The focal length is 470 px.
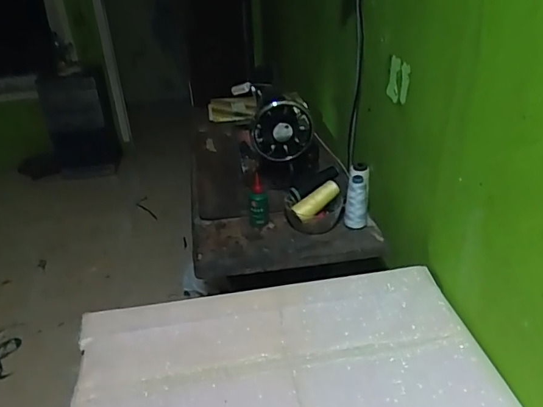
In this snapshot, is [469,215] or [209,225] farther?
[209,225]

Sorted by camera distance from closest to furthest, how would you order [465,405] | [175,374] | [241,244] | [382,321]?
1. [465,405]
2. [175,374]
3. [382,321]
4. [241,244]

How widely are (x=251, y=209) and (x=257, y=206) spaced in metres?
0.017

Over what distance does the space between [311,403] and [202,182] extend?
0.705m

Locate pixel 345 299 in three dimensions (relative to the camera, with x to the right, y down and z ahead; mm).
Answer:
(126, 163, 798)

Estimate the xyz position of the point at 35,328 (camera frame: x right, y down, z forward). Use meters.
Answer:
(-0.876, 0.465, 1.709)

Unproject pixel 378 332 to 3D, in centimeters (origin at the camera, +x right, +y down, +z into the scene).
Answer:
(16.9, 20.4, 74.2)

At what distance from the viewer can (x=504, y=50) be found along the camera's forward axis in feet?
1.814

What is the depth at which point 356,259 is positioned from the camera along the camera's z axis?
3.008 ft

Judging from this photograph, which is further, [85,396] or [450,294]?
[450,294]

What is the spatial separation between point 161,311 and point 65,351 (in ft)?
3.906

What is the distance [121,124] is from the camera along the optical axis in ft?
8.877

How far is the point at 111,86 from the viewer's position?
260.5 cm

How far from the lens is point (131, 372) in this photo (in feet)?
2.257

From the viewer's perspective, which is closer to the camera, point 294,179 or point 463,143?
point 463,143

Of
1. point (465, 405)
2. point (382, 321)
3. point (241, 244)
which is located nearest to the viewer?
point (465, 405)

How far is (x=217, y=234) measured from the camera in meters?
0.974

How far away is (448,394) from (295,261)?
367mm

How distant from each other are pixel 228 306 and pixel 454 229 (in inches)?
15.68

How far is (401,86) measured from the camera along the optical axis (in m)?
0.871

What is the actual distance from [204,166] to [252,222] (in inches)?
12.65

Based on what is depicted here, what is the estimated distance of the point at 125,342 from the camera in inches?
28.89

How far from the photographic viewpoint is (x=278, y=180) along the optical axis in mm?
1096
